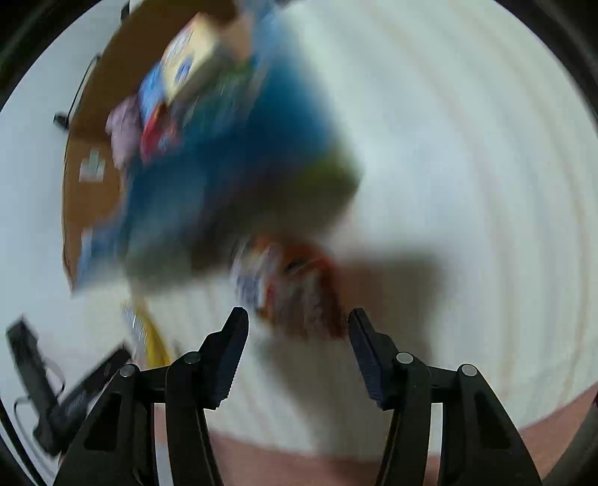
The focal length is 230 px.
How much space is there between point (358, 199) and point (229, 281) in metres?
0.136

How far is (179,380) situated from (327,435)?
219 millimetres

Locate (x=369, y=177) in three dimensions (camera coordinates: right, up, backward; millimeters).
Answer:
(49, 53, -147)

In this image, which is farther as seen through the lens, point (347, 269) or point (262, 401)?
point (262, 401)

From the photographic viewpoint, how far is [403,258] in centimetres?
14.6

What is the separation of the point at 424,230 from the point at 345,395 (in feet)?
0.510

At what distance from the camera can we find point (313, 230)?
16.9 centimetres

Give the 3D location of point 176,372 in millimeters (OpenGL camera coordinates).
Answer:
(-43, -42, -65)

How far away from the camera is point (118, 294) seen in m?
0.342

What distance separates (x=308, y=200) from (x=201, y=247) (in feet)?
0.400

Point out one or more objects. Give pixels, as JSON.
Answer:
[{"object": "red snack packet", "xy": [295, 288]}]

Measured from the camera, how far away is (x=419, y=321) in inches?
5.71

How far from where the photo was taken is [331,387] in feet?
0.600

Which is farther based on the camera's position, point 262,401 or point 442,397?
point 262,401

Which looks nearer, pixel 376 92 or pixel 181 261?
pixel 376 92

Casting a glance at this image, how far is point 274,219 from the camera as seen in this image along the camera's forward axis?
180 millimetres

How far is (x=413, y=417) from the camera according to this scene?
1.81 inches

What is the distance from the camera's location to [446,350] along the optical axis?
138 mm
